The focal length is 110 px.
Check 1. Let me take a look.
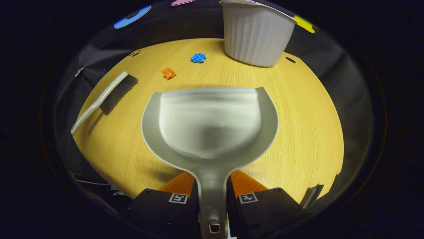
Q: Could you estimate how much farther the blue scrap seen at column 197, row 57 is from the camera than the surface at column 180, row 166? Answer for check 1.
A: Close to 4.8 inches.
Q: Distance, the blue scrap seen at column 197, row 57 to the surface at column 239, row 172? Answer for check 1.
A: It's about 12.3 inches.
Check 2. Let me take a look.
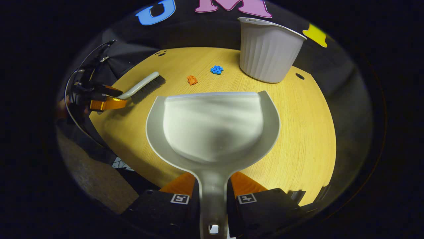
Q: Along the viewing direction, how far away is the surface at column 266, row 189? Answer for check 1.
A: Approximately 2.9 inches.
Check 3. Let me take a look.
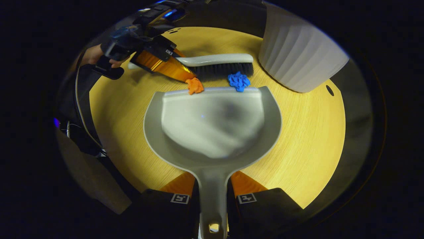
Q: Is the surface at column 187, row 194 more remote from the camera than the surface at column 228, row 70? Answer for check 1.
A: No
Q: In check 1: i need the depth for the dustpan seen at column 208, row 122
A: About 6.7 inches.
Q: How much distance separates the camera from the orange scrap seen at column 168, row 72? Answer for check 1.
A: Its depth is about 8.7 inches.
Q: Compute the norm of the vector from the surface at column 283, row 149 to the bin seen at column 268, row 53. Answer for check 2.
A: About 11.1 inches, straight-line.
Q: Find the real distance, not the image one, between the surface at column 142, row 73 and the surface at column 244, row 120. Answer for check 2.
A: Around 21.5 inches.
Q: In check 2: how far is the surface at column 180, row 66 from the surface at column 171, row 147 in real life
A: ~15.5 inches
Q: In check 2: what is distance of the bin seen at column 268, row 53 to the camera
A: It's about 7.5 inches away.
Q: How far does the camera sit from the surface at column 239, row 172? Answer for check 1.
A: The surface at column 239, row 172 sits about 4.6 inches away.
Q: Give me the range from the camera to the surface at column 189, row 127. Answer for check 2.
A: 6.9 inches.
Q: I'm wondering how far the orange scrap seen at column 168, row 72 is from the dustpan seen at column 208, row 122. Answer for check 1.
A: roughly 7.1 inches
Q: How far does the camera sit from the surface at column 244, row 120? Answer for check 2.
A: About 6.8 inches from the camera.
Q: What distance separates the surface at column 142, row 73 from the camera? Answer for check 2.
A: It's 15.6 inches away.
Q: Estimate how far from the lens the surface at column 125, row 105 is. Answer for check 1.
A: Around 7.8 inches.
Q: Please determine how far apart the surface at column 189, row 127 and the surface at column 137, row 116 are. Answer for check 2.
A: Just about 8.8 inches.
